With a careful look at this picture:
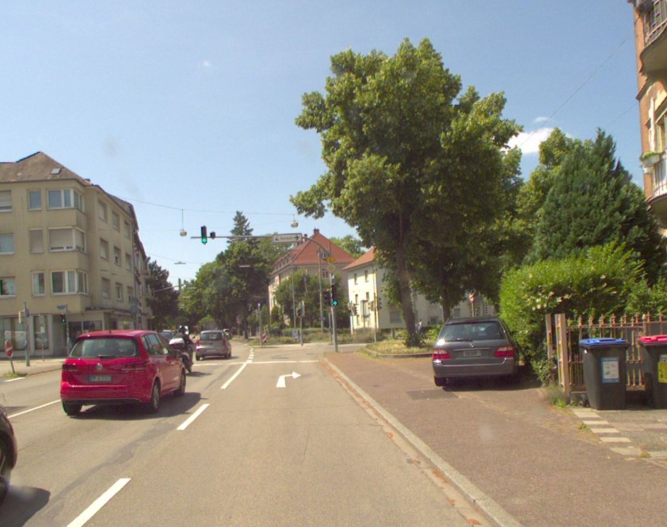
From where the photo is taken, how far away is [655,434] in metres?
7.00

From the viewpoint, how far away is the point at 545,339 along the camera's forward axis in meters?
12.3

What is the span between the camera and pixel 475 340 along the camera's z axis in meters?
12.1

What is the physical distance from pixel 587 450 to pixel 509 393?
16.4 ft

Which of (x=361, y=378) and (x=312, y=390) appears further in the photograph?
(x=361, y=378)

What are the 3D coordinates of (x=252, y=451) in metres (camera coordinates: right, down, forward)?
(-1.05, 2.32, 7.08)

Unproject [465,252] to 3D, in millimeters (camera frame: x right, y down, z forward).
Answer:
(6365, -444, 30156)

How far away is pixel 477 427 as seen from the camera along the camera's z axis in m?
8.13

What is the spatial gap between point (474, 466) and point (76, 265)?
38459 millimetres

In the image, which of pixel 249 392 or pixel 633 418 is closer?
pixel 633 418

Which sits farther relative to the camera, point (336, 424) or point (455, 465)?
point (336, 424)

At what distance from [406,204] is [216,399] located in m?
13.8

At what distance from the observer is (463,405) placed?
1030 centimetres

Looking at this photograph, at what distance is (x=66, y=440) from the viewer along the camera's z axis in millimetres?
7827

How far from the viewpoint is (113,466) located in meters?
6.30

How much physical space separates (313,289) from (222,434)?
217 feet

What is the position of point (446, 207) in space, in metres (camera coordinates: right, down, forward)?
(3.93, -1.92, 21.88)

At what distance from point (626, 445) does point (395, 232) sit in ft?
60.1

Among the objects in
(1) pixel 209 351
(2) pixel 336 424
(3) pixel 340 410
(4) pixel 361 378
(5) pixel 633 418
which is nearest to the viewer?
(5) pixel 633 418

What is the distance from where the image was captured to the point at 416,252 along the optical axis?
26429 mm

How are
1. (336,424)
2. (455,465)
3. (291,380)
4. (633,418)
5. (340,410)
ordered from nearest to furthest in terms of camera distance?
(455,465)
(633,418)
(336,424)
(340,410)
(291,380)

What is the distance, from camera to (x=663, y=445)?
6.44 meters

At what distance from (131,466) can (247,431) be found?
2.31 m
